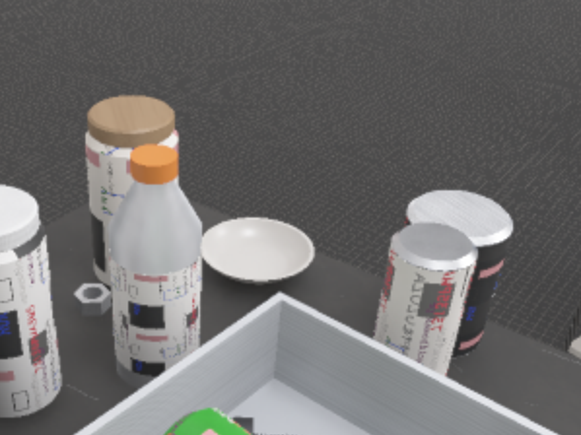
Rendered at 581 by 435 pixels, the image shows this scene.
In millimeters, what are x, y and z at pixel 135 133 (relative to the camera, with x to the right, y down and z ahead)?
(-114, -62, 612)

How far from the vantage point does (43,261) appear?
51.2cm

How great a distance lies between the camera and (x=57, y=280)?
694 millimetres

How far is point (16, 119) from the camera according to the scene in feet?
9.24

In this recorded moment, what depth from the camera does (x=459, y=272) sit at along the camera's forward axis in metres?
0.52

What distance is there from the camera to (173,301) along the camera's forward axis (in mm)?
551

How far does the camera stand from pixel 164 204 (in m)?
0.53

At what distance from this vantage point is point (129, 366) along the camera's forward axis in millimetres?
581

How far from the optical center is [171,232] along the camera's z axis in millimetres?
529

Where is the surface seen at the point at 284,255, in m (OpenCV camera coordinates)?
(-0.006, 0.034, 0.746)

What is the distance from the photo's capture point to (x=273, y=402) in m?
0.58
